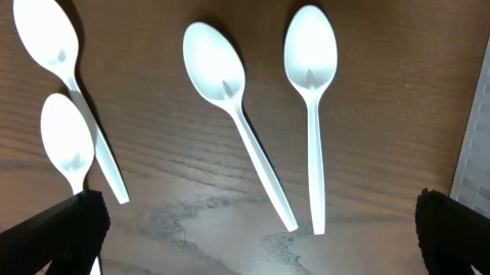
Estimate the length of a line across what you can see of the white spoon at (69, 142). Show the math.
Real size ≈ 3.4 cm
Edge pixels: (46, 150), (90, 135)
Size in pixels = √((90 − 46)² + (150 − 135)²) = 46 px
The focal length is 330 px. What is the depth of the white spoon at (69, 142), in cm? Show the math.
Depth = focal length × real size / size in pixels = 330 × 3.4 / 46 = 24.4 cm
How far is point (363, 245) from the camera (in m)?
0.252
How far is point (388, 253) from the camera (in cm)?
25.2
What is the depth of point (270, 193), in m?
0.249
